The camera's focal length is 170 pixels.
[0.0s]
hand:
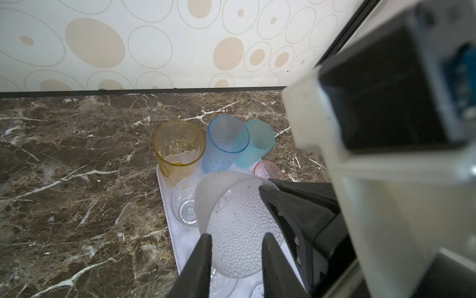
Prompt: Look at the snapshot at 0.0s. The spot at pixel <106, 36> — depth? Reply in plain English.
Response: It's roughly 374 millimetres from the lens.

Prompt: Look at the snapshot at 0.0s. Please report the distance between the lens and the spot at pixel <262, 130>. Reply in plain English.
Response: Close to 392 millimetres.

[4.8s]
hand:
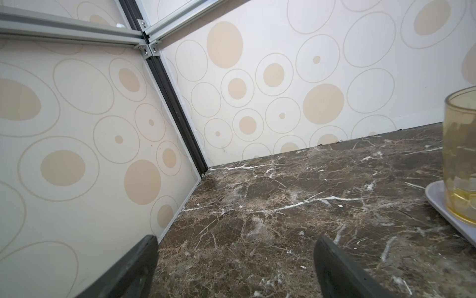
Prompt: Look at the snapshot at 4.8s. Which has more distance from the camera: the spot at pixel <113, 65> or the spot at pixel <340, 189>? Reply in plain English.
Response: My answer is the spot at pixel <113, 65>.

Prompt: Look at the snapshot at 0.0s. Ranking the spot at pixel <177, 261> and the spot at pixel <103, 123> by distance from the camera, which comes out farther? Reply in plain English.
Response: The spot at pixel <103, 123> is more distant.

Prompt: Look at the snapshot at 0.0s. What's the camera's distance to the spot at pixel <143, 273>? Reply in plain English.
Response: Around 291 millimetres.

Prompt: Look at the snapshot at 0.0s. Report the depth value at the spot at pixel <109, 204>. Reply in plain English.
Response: Somewhere near 324 millimetres.

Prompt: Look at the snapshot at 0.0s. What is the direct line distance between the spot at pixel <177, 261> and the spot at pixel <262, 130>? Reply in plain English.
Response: I'd say 301 millimetres.

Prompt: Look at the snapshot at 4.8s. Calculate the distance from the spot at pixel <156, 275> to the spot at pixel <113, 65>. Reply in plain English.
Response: I'd say 443 millimetres.

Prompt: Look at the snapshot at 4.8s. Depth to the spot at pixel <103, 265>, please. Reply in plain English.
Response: The depth is 313 millimetres.

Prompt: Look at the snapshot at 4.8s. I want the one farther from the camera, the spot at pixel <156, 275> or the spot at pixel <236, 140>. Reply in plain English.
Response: Probably the spot at pixel <236, 140>.

